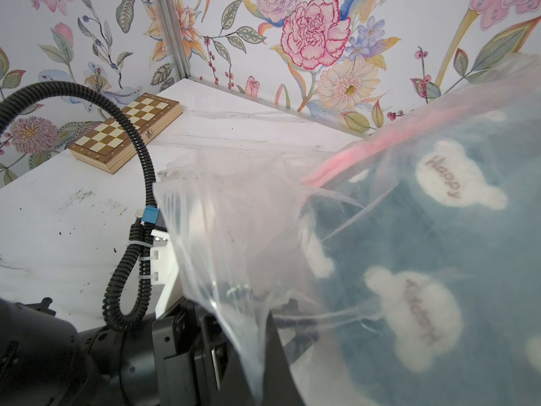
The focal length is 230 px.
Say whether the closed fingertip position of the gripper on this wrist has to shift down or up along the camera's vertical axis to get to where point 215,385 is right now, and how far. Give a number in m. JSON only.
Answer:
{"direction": "down", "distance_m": 0.050}

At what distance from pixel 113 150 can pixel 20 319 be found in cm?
43.9

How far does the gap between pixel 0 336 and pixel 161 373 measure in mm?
77

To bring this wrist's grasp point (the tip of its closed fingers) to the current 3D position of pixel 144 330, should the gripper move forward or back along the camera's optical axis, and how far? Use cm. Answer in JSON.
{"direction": "forward", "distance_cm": 6.3}

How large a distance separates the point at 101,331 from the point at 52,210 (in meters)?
0.384

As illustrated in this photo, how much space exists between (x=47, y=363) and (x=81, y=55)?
0.674 metres

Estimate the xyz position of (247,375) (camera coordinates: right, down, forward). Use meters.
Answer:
(-0.007, 0.044, 0.064)

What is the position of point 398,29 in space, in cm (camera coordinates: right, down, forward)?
(23.5, -29.8, 42.4)

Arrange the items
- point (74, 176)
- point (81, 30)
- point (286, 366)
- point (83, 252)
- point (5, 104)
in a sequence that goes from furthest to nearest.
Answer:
point (81, 30), point (74, 176), point (83, 252), point (5, 104), point (286, 366)

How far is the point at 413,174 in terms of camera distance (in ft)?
0.676

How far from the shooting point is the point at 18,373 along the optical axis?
0.325 ft

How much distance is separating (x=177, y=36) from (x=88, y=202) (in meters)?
0.543

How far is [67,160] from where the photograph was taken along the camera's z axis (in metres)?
0.482

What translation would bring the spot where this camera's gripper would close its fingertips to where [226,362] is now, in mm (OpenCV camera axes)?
(-22, 43, 44)

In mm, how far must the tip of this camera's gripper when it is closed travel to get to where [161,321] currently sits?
79

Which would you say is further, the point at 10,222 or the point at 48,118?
the point at 48,118

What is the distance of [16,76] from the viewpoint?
0.433 metres

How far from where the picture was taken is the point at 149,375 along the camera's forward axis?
0.471 ft

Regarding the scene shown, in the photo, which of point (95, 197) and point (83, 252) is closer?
point (83, 252)

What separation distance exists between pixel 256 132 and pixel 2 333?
0.499m

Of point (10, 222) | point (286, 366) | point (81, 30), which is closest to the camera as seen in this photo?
point (286, 366)

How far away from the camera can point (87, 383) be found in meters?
0.132

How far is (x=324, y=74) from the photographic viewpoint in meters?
0.534

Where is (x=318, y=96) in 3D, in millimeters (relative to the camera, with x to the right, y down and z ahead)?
(118, -251, 571)

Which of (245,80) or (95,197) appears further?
(245,80)

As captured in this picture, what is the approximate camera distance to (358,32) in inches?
17.87

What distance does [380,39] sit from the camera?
0.445 m
